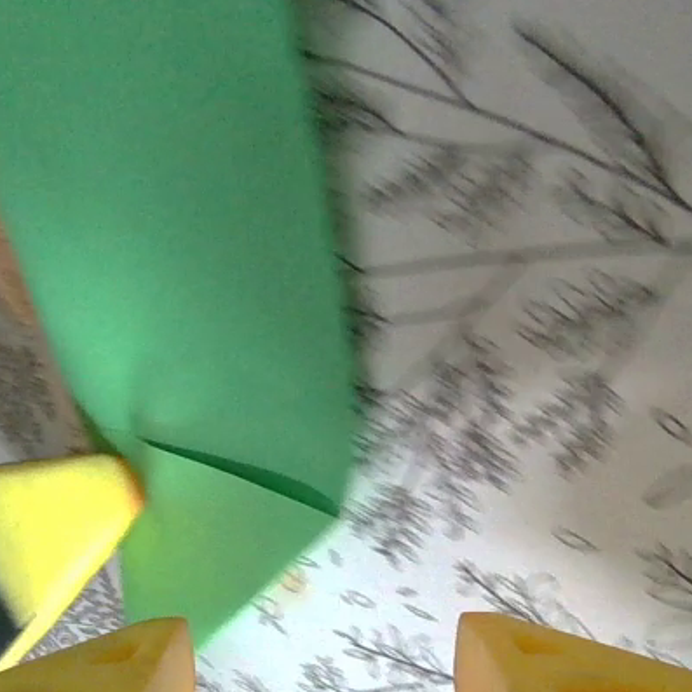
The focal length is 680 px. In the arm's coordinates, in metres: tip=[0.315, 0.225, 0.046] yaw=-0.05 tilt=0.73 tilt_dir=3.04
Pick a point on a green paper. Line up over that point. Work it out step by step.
Green paper: pixel (131, 101)
Going straight down, the gripper lands at: (449, 541)
Offset right in the picture: about -0.067 m
Offset up in the picture: about 0.070 m
Picture right, in the arm's axes = (cos(yaw), sin(yaw)) = (cos(-0.05), sin(-0.05)) = (0.999, -0.050)
Picture up, in the arm's axes = (-sin(yaw), cos(yaw)) = (0.050, 0.999)
Move = offset right * picture right + offset up * picture up = -0.067 * (0.999, -0.050) + 0.070 * (0.050, 0.999) = (-0.063, 0.073) m
Goal = tip + move = (0.315, 0.225) + (-0.063, 0.073) = (0.252, 0.298) m
Length of the move = sqrt((-0.063)^2 + 0.073^2) = 0.096 m
Lined up to begin with (within 0.02 m)? 0.096 >= 0.02, so no
